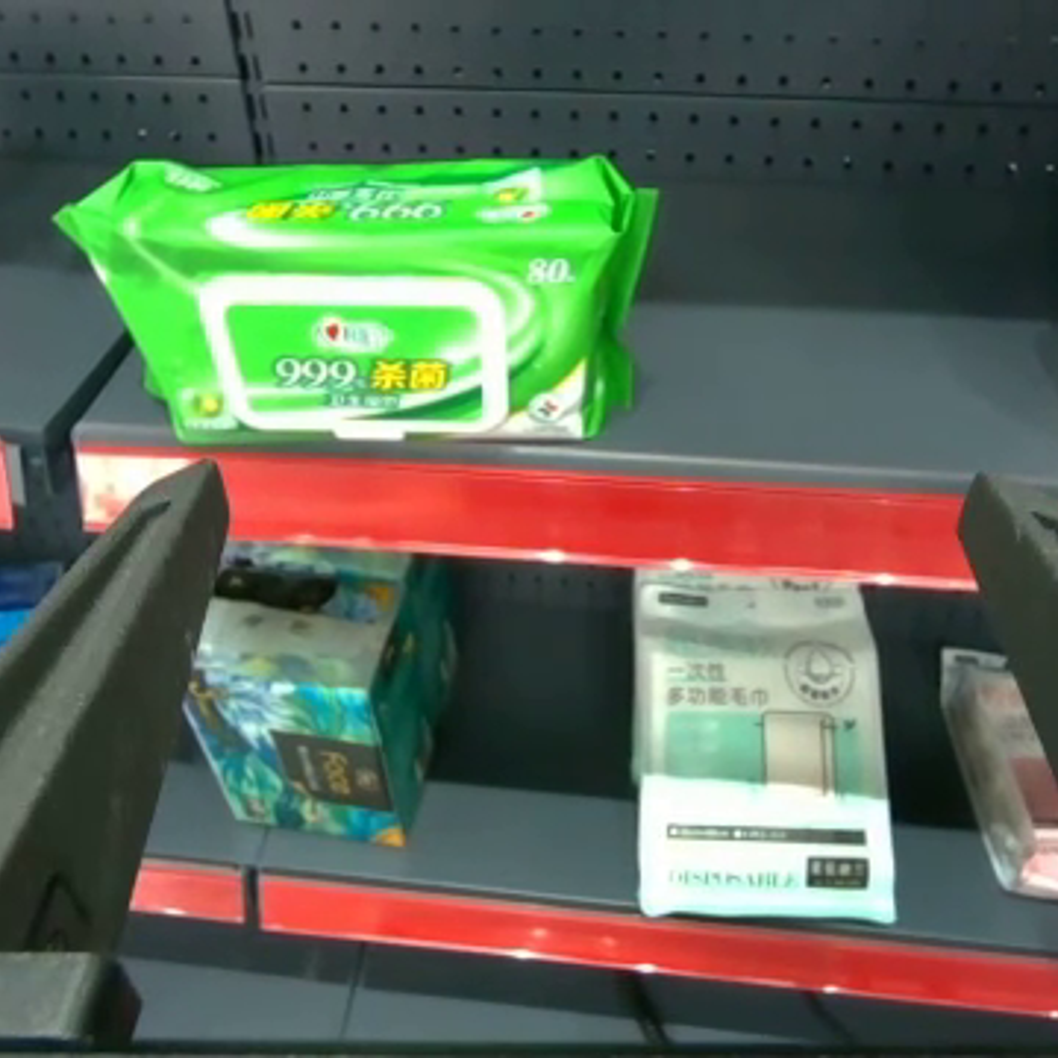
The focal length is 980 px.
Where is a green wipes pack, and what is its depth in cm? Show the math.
Location: (383, 304)
Opposite edges: (116, 303), (630, 299)
Size in the image = √((630 − 116)² + (303 − 299)²) = 514 px
True size ≈ 19.4 cm
Distance from the camera = focal length × true size ÷ size in the image = 980 × 19.4 ÷ 514 = 37.0 cm
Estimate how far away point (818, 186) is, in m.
0.59
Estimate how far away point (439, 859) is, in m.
0.68
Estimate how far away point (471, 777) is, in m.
0.73
